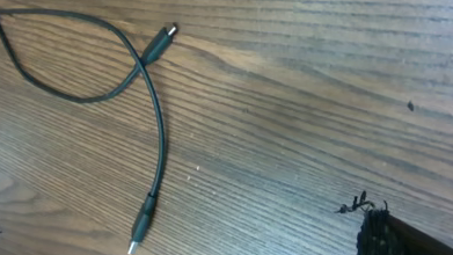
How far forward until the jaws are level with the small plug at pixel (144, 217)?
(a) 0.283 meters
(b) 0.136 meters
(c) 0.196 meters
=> b
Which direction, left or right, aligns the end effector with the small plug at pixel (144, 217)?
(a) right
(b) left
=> b
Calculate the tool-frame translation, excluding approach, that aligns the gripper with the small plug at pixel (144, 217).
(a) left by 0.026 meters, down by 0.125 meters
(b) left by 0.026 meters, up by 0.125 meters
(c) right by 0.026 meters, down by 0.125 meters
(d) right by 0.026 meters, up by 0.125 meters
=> a
